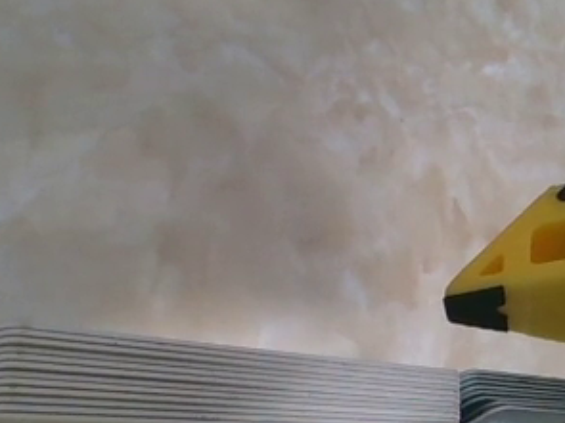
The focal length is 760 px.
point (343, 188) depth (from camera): 29.2 cm
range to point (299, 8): 29.4 cm
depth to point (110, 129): 23.4 cm
